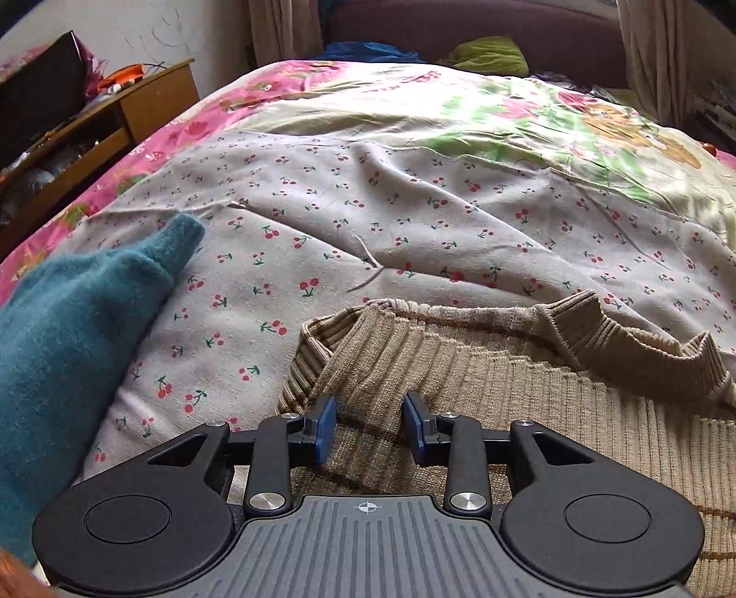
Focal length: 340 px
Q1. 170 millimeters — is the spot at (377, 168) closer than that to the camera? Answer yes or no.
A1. no

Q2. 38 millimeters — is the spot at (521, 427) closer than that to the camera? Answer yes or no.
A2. no

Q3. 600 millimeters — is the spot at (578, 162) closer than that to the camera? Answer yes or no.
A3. yes

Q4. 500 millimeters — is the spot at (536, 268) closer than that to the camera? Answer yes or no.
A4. yes

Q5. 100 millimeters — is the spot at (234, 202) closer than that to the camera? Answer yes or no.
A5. no

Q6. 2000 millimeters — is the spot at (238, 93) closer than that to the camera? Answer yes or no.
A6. yes

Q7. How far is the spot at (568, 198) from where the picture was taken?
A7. 293 millimeters

